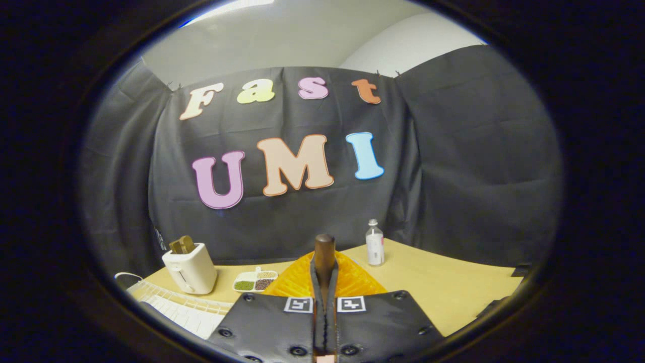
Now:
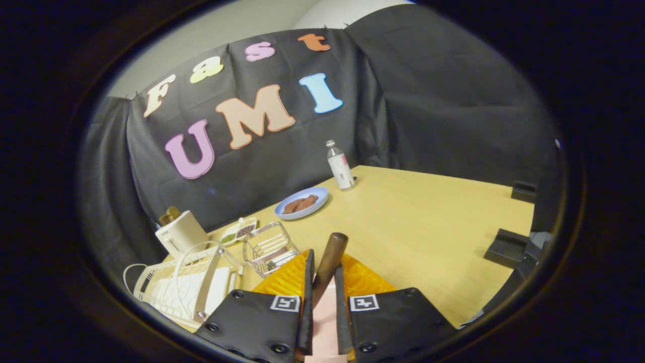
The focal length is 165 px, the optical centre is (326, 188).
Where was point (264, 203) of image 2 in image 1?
[282, 254]
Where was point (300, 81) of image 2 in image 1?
[347, 138]
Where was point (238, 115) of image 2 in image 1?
[278, 159]
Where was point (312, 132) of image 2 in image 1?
[348, 198]
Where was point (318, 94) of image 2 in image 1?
[362, 157]
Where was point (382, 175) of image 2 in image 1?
[408, 254]
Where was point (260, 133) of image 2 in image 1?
[296, 186]
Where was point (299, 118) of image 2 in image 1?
[338, 180]
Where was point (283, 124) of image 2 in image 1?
[322, 183]
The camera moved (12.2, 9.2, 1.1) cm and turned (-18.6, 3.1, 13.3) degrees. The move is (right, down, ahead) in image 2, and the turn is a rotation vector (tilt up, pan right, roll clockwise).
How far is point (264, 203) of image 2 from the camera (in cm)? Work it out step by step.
In image 1: (282, 254)
Lens distortion: too large to triangulate
Estimated depth ≈ 85.7 cm
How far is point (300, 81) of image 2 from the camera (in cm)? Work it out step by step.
In image 1: (347, 138)
Lens distortion: too large to triangulate
Estimated depth ≈ 76.7 cm
